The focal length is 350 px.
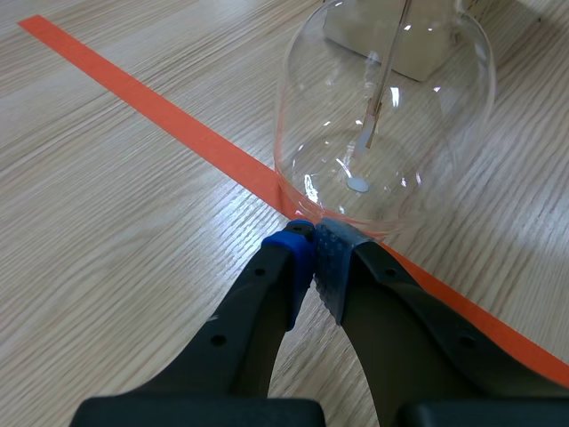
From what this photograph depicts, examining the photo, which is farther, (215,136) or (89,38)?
(89,38)

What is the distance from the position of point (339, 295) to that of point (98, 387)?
0.348 ft

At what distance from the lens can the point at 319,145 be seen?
216 millimetres

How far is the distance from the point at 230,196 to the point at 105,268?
73 millimetres

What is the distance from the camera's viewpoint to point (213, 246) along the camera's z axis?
17.8 centimetres

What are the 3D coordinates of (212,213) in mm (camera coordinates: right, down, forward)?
(-41, -4, 188)

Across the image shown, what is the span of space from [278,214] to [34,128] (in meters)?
0.169

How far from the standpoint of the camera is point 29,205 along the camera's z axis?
0.617ft

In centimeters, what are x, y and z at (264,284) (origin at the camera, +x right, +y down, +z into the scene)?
(-0.7, 1.8, 10.1)

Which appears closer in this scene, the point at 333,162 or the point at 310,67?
the point at 333,162

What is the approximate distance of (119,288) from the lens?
0.165 metres

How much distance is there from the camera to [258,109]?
23.4 cm

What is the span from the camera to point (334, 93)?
0.242 m

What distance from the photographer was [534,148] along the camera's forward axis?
0.726ft

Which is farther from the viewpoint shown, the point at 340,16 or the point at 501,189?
the point at 340,16

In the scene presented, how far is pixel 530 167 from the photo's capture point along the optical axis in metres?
0.212

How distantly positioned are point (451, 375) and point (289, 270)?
0.060 meters

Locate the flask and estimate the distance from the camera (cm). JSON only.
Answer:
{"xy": [382, 116], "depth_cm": 23.3}
